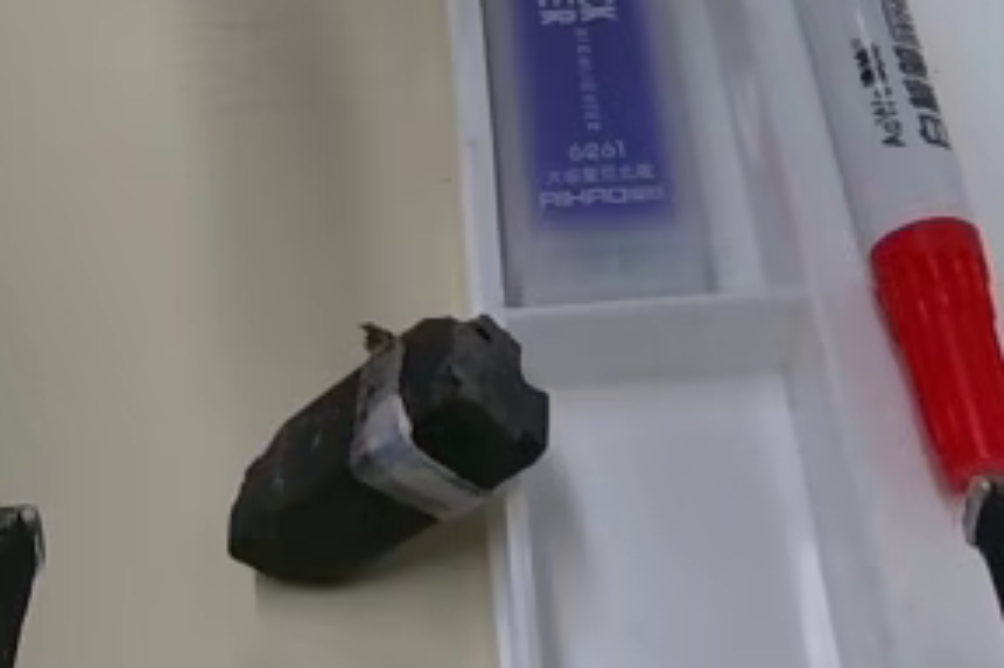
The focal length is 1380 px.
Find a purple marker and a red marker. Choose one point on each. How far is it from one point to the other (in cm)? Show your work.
Purple marker: pixel (599, 222), depth: about 16.5 cm
Red marker: pixel (890, 134), depth: about 18.0 cm
Offset across the image: about 4.3 cm
Depth offset = 18.0 - 16.5 = 1.5 cm
Total distance = sqrt(offset across the image^2 + depth offset^2) = sqrt(4.3^2 + 1.5^2) = 4.6 cm
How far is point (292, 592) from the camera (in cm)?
18.3
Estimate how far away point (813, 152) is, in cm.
18.8
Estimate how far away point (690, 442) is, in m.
0.180
